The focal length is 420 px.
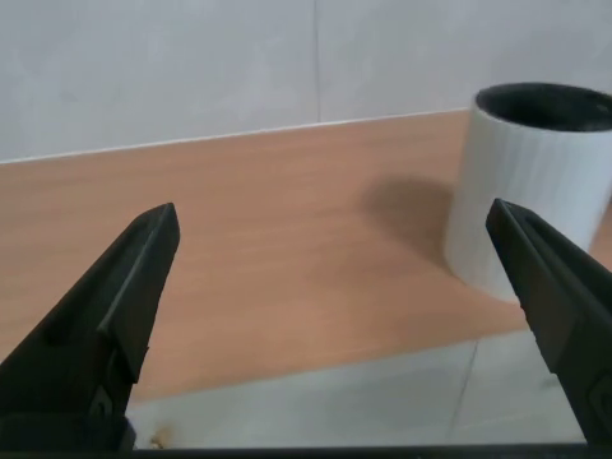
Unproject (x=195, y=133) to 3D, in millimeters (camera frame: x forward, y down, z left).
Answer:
(853, -199, 229)

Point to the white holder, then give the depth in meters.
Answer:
[536,191], 0.383 meters

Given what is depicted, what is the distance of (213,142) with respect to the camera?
84.8cm

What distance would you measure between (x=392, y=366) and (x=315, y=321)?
3.91 inches

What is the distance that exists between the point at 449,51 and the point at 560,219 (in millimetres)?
608

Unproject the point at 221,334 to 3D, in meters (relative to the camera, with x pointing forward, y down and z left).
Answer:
(0.435, 0.112, 0.090)

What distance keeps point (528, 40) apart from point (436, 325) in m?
0.773

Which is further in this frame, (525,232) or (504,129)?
(504,129)

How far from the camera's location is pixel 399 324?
0.441 meters

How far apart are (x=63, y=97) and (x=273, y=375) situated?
26.72 inches

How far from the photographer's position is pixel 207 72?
791 mm

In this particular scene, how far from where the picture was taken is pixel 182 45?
755 mm

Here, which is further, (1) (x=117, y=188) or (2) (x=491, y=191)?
(1) (x=117, y=188)

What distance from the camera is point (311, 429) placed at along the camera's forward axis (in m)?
0.499

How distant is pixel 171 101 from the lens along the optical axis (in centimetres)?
80.6

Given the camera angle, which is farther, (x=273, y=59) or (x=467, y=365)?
(x=273, y=59)

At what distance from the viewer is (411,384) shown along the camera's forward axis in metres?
0.488

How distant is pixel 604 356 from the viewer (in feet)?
0.258
